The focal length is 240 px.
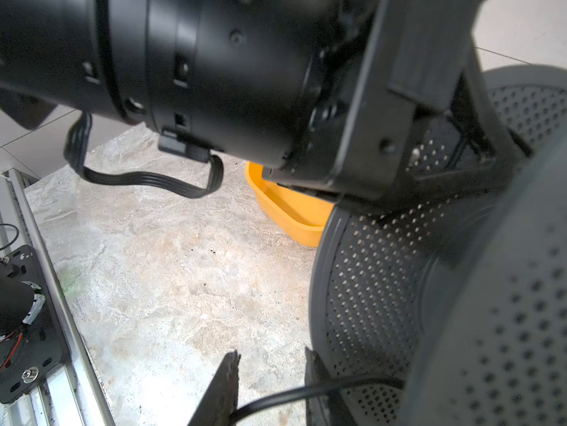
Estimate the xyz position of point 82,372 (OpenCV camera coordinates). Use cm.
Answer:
(-23.6, 17.5, 25.5)

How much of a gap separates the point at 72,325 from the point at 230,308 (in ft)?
0.679

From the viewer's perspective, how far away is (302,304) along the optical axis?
29.3cm

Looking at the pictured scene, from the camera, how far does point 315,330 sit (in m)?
0.111

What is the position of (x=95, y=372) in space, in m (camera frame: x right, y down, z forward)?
(-0.221, 0.175, 0.257)

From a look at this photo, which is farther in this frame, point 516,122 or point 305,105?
point 516,122

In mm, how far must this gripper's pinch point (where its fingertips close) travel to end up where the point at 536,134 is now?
153

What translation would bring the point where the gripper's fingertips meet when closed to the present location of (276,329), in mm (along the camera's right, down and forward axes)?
(-3, 75, 187)

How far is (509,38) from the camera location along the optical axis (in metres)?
0.430

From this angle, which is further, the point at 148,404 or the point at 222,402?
the point at 148,404

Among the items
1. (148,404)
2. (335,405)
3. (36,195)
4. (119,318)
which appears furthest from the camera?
(36,195)

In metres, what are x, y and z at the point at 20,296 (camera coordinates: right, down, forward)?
(-0.325, 0.096, 0.270)

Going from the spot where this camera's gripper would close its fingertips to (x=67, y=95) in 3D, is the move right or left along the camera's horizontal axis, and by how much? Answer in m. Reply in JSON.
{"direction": "left", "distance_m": 0.053}

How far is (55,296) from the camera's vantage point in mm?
306

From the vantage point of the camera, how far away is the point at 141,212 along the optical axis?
1.244ft

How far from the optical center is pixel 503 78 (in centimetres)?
11.3

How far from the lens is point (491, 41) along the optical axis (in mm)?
446

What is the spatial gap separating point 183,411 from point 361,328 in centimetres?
23.8

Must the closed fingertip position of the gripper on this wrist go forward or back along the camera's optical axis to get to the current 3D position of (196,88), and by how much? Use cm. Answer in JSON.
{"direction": "back", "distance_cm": 2.6}

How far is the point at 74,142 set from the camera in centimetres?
8.8

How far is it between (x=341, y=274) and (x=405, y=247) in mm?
32

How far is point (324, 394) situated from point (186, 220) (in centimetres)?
34.5

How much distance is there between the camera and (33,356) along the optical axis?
0.843ft

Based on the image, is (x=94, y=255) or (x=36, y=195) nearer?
(x=94, y=255)

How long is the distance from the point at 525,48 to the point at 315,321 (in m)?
0.564

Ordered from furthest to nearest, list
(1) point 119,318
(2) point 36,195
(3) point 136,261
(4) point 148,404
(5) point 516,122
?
1. (2) point 36,195
2. (3) point 136,261
3. (1) point 119,318
4. (4) point 148,404
5. (5) point 516,122

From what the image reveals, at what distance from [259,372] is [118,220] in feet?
1.015
